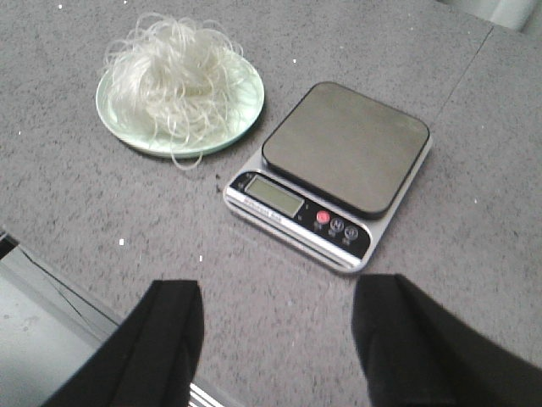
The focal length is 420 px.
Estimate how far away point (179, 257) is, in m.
0.37
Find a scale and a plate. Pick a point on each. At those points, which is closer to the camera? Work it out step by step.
Scale: at (324, 186), depth ≈ 38.6 cm
Plate: at (249, 91), depth ≈ 48.6 cm
Comparison: 38.6 < 48.6
Answer: scale
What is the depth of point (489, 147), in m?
0.48
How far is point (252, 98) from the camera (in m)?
0.48
